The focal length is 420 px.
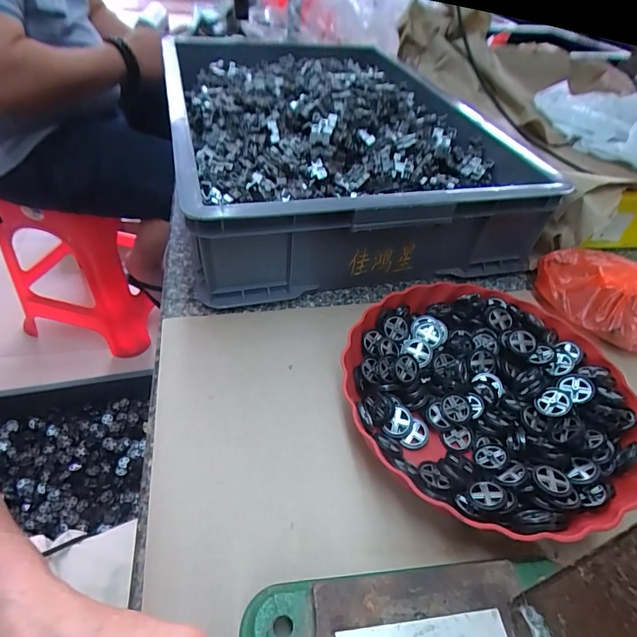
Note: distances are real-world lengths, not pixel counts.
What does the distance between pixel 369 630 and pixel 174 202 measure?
52.8 centimetres

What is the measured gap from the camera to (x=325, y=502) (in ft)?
1.066

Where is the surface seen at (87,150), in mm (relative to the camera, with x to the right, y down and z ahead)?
(-475, -346, 870)

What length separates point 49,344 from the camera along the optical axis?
1254mm

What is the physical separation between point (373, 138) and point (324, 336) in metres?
0.332

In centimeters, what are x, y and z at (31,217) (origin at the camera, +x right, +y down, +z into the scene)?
(-68.6, -24.1, 100.9)

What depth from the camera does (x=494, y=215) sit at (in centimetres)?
46.0

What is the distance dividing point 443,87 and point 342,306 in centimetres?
60.1

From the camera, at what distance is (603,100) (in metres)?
0.797

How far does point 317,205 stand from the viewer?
0.389 metres

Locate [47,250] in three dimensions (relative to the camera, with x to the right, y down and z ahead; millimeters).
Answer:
(-761, -191, 1185)

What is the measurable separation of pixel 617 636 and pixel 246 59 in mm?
932

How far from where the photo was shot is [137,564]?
0.286 metres

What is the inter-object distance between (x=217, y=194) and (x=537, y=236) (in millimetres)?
395

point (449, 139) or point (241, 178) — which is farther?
point (449, 139)

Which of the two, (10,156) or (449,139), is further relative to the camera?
(10,156)

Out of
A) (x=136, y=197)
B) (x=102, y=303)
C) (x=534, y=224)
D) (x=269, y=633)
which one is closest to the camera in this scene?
(x=269, y=633)

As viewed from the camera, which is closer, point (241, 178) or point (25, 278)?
point (241, 178)

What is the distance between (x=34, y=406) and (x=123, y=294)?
35.3cm

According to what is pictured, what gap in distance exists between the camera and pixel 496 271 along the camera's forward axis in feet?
1.764

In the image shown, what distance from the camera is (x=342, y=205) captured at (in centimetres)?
39.2

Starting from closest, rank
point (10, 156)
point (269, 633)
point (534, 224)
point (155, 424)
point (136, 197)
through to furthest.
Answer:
1. point (269, 633)
2. point (155, 424)
3. point (534, 224)
4. point (10, 156)
5. point (136, 197)

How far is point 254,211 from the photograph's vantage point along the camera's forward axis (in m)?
0.379
